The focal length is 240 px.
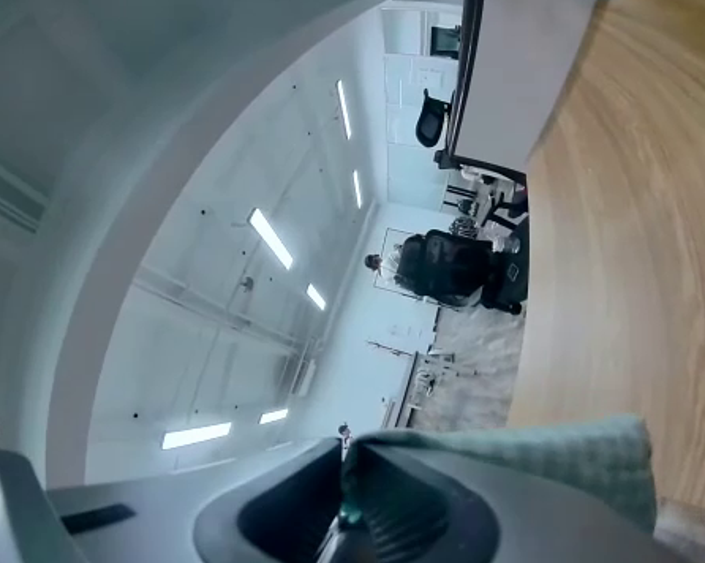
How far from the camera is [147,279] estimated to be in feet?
6.57

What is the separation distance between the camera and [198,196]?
2628 millimetres

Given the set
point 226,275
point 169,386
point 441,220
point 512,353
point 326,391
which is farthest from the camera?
point 441,220

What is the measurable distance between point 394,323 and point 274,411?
3.18m

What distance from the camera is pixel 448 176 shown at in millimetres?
5214

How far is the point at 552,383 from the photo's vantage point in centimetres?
29.3

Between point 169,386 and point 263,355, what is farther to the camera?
point 263,355

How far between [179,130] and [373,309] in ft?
16.25

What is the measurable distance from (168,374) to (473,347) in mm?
3856

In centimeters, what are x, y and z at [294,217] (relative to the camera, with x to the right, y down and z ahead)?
(-115.2, -130.6, 474.3)

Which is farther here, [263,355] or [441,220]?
[441,220]

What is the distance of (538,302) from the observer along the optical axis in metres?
0.42

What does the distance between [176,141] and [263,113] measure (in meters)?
3.13

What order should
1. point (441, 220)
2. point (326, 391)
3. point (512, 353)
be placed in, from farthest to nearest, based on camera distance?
point (441, 220), point (326, 391), point (512, 353)

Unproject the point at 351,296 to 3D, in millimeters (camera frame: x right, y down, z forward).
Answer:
(-19, 355, 5687)

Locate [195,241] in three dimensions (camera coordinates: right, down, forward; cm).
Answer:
(-196.2, -55.7, 270.0)

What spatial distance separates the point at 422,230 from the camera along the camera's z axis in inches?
225.95

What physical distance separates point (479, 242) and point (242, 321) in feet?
11.53

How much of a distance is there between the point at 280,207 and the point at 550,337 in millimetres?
4487

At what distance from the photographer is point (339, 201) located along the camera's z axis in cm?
628.5

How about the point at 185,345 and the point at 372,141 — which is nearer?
the point at 185,345

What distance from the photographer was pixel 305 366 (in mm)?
5310

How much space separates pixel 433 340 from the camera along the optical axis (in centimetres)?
492.9
